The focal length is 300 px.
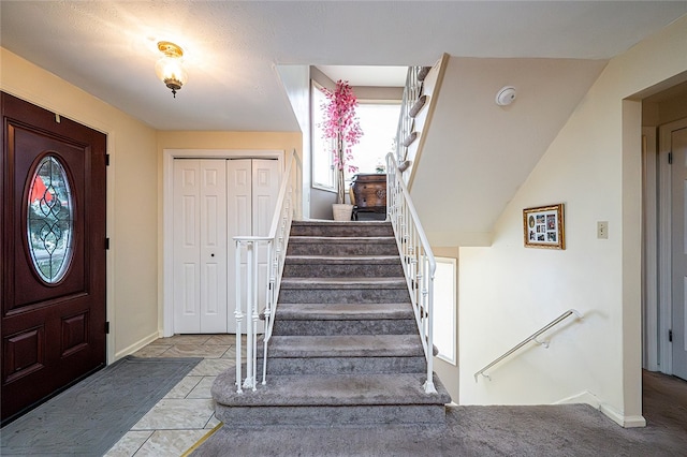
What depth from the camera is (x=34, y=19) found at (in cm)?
157

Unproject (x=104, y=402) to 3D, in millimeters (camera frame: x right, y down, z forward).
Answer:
(-1612, 1177, 2027)

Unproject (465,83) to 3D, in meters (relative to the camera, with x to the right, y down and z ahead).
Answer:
(0.85, -1.01, 2.09)

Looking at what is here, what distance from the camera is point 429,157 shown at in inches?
103

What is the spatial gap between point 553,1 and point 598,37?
0.51 metres

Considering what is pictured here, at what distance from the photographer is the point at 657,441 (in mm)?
1673

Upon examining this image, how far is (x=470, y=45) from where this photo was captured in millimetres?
1789

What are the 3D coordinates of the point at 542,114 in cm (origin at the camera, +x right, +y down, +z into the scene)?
(150, -86, 226)

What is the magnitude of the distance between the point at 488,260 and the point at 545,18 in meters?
2.47

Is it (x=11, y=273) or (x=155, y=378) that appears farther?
(x=155, y=378)

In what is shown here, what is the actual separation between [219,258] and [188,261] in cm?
35

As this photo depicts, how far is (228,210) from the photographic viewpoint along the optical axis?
3377 mm

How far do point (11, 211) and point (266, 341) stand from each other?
1.78 metres

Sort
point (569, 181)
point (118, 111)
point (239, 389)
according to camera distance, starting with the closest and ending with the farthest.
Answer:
point (239, 389) < point (569, 181) < point (118, 111)

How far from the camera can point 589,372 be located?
6.75 ft

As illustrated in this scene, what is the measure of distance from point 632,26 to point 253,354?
2.85 meters

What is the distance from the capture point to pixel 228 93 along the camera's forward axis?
2.43 metres

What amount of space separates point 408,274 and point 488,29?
1754 millimetres

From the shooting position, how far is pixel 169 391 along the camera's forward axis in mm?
2162

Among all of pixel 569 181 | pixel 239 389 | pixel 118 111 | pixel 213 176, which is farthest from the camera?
pixel 213 176

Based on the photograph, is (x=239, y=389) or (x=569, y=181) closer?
(x=239, y=389)

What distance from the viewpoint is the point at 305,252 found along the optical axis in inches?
119

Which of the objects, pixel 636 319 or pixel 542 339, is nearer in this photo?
pixel 636 319
